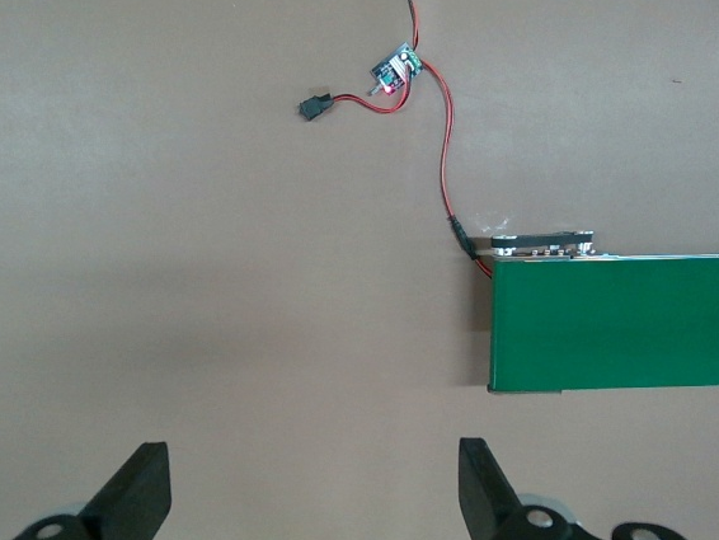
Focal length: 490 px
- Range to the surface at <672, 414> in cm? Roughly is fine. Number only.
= 65
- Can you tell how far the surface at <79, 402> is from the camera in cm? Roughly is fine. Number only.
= 62
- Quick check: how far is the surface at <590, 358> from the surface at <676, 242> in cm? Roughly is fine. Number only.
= 19
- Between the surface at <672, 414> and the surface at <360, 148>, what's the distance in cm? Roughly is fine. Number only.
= 53
